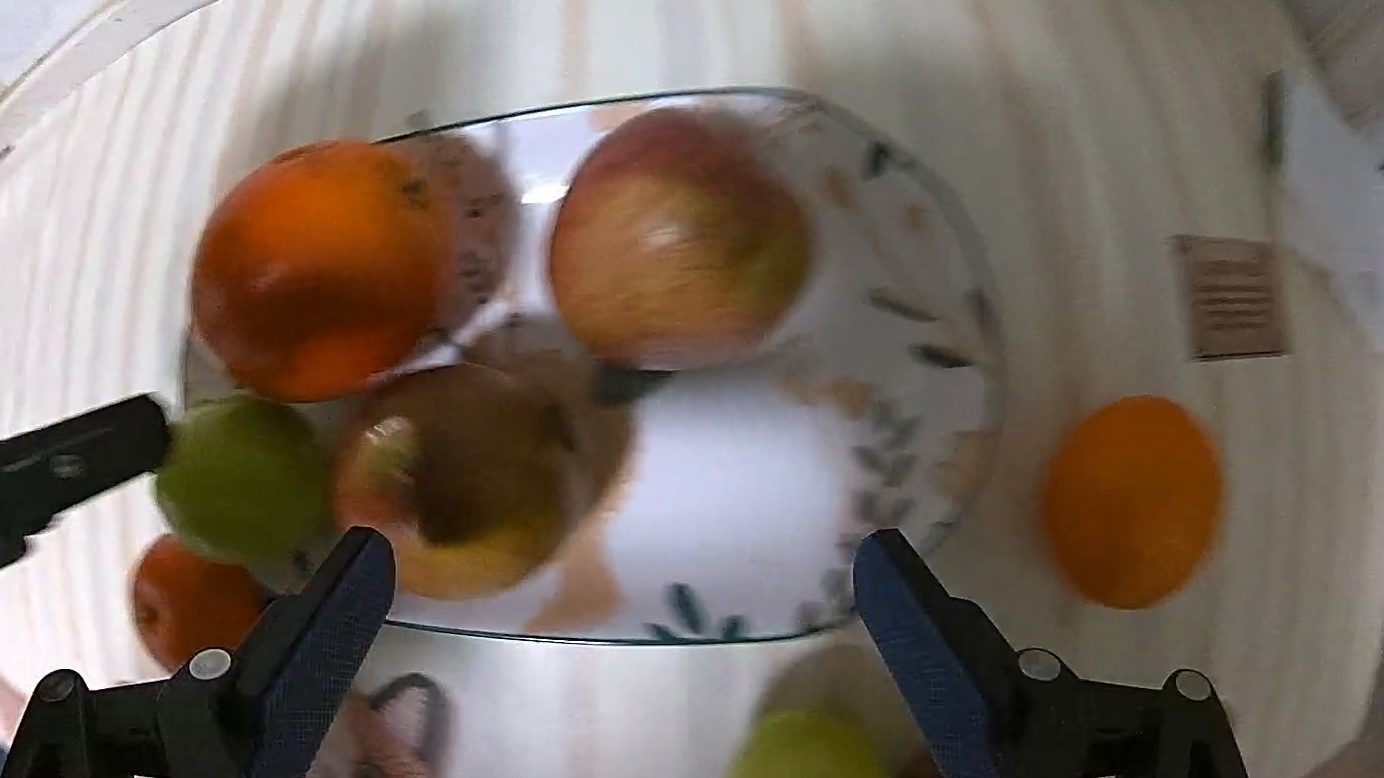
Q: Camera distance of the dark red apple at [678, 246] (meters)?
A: Looks like 0.128 meters.
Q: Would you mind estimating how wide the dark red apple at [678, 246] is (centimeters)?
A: 6.0 centimeters wide.
